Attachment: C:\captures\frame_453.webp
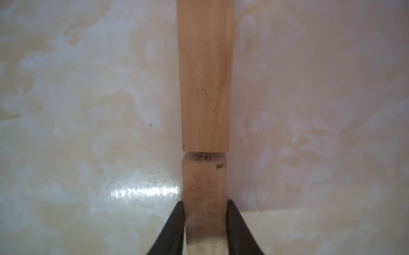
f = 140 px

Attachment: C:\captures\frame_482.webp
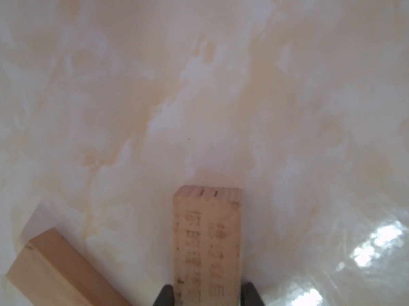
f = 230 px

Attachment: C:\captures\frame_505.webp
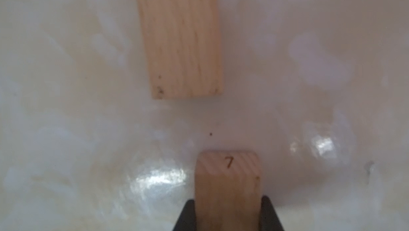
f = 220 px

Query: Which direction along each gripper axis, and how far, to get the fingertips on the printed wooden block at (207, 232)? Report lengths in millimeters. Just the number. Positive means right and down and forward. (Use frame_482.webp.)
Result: +1, -34, -1
